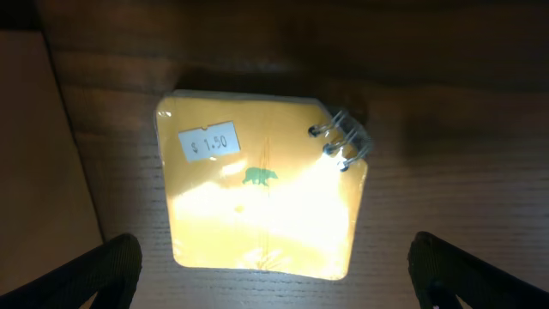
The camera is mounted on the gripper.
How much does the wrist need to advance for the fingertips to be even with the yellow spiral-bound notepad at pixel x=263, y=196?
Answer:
2.0 centimeters
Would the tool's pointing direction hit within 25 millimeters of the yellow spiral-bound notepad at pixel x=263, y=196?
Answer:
Yes
